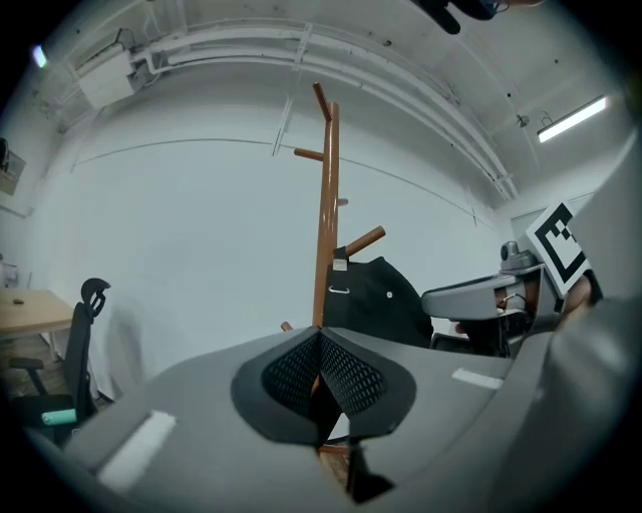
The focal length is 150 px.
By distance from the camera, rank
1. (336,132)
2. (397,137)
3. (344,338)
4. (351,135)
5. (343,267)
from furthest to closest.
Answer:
(397,137), (351,135), (336,132), (343,267), (344,338)

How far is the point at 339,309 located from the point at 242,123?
1.40m

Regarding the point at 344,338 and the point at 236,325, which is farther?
the point at 236,325

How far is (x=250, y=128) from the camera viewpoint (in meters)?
0.86

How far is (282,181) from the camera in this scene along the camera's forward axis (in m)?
0.87

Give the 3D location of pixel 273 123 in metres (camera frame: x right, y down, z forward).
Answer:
(-0.372, -1.014, 0.918)

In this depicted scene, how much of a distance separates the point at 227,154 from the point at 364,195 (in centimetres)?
98.8

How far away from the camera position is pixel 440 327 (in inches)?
46.24

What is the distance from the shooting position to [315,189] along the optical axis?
3.035 feet

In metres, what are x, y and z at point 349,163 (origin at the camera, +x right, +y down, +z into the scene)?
(0.212, -0.699, 1.044)

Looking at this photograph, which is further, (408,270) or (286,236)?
(408,270)

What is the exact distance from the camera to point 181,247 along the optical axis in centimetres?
65.4

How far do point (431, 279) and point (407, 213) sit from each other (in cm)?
58.8

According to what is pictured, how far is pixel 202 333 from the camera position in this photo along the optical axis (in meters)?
0.62

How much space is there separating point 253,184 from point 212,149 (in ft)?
1.44

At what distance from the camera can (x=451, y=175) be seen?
1.55 m

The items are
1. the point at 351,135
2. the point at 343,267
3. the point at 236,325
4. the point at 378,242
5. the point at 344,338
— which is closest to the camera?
the point at 344,338

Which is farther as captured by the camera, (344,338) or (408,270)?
(408,270)

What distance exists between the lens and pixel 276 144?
0.89 meters

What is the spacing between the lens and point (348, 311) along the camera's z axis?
14.3 centimetres

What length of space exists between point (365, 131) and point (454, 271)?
1.64m

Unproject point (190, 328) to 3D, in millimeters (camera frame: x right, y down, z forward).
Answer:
(-697, 388, 606)

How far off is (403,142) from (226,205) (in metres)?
1.84
